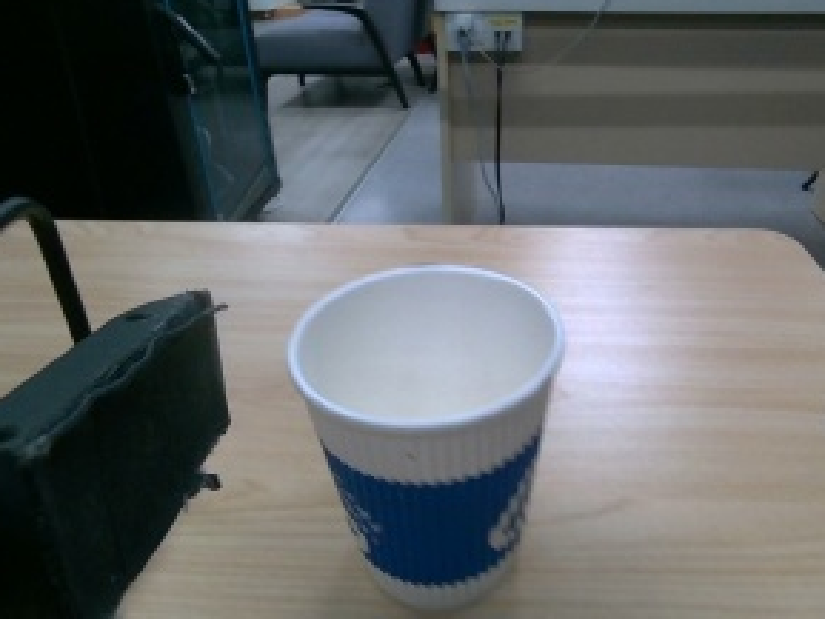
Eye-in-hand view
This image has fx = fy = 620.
**Question:** Determine the length of the cup located at <429, 426>.
**Answer:** close to 102 mm

**Question:** the cup located at <429, 426>, width
**Answer:** My estimate is 66 mm.

**Question:** Where along the depth axis is the cup located at <429, 426>, counting from the camera?
**Answer:** Around 150 mm.

**Question:** From the camera, how far is the desk located at <729, 78>?
**Answer:** Close to 1389 mm.

